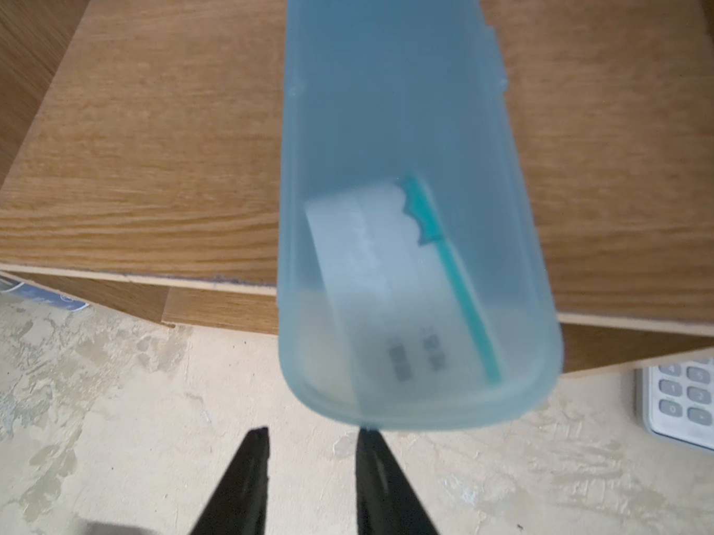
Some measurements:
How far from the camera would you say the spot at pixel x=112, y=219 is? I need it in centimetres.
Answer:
14.6 cm
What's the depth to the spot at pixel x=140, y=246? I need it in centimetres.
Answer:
14.0 cm
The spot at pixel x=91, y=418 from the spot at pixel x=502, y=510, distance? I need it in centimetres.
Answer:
33.4 cm
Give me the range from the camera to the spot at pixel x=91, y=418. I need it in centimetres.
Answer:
29.2 cm
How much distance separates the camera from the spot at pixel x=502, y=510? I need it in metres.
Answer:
0.251 m
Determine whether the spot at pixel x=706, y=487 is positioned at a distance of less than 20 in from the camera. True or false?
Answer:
true
